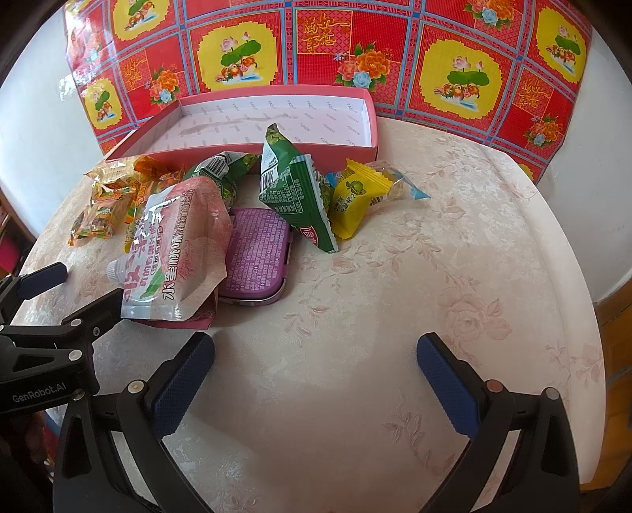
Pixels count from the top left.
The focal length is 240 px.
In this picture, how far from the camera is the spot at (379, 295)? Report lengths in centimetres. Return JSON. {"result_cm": 12.7}
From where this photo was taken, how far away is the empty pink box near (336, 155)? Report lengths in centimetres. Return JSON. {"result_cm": 16.3}
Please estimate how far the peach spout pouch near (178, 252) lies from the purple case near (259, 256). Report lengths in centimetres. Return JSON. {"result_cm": 4.2}
